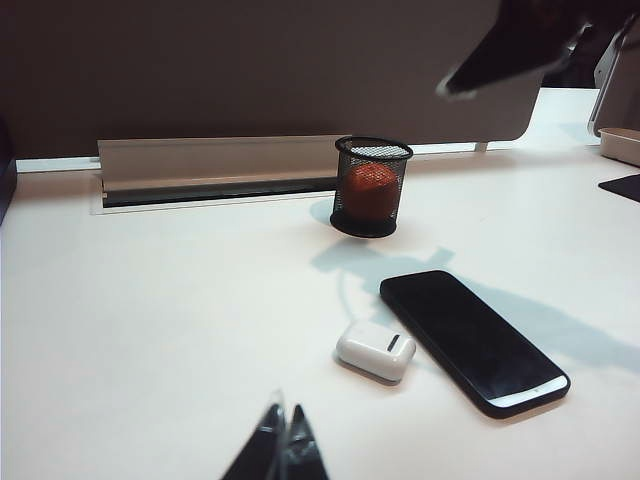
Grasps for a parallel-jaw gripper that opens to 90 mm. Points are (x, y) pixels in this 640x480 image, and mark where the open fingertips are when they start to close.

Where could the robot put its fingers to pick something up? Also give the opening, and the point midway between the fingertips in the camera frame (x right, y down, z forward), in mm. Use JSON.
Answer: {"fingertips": [[329, 332], [425, 384]], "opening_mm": 84, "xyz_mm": [35, 87, 342]}

